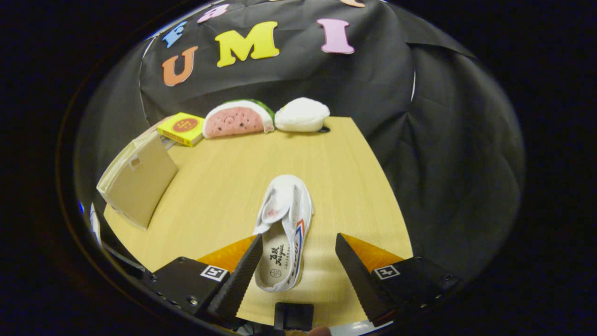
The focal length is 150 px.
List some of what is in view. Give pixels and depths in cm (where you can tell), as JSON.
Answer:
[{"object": "light wooden tabletop", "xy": [223, 187], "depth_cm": 32.3}, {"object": "yellow carton", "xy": [182, 128], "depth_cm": 50.6}, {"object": "beige rectangular storage box", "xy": [138, 182]}, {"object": "watermelon-slice plush cushion", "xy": [238, 119], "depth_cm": 48.2}, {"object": "white plush cushion", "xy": [302, 115], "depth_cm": 45.6}]

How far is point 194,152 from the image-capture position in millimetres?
475

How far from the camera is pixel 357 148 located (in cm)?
44.1

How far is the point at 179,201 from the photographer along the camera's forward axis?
0.281 metres

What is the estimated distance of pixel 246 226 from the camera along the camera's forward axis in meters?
0.239

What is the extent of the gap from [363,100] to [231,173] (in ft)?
2.456

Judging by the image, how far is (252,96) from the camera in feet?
2.253

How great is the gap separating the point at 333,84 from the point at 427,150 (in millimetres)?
601

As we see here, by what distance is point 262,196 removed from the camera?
29.7 cm

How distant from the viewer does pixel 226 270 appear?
6.6cm

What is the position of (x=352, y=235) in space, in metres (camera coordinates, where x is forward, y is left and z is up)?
(0.215, -0.089, -0.126)

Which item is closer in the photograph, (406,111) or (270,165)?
(270,165)

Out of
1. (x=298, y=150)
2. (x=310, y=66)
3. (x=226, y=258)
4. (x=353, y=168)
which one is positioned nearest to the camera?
(x=226, y=258)

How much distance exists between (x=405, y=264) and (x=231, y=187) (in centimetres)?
34.7

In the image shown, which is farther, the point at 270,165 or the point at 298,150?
the point at 298,150

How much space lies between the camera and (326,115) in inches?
18.38

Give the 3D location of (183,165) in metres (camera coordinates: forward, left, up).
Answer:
(0.411, 0.400, 0.013)

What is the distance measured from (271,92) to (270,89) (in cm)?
2.3
